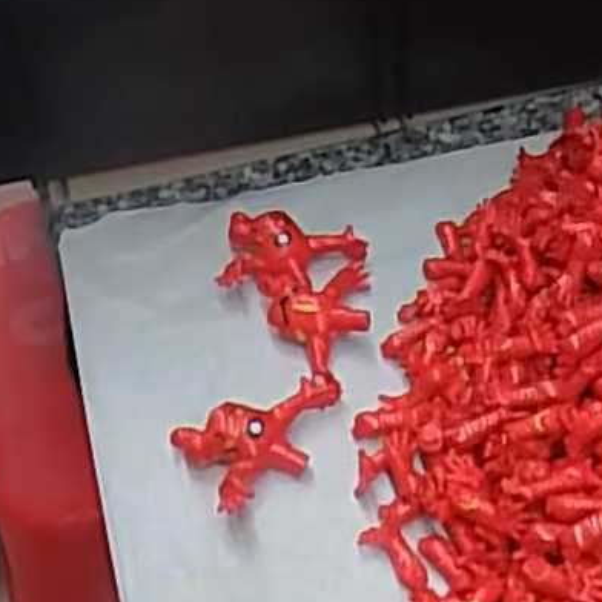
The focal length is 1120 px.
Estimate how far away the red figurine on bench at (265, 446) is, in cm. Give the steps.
Edge pixels: (187, 464), (336, 383)
True size ≈ 4.8 cm
Size in the image = √((336 − 187)² + (464 − 383)²) = 170 px
Depth = focal length × true size / size in the image = 1120 × 4.8 / 170 = 31.6 cm
